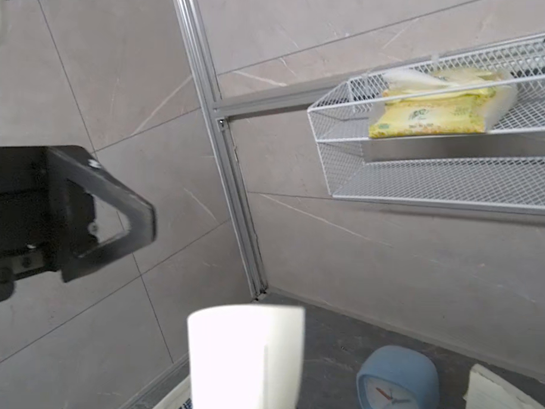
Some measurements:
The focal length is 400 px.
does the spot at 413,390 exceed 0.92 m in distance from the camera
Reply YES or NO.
NO
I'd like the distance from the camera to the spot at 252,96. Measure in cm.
80.3
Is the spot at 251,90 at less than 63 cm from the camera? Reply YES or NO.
NO
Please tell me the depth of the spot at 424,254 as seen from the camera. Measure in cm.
69.8
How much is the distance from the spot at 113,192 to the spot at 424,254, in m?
0.619
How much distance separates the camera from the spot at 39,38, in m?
0.638
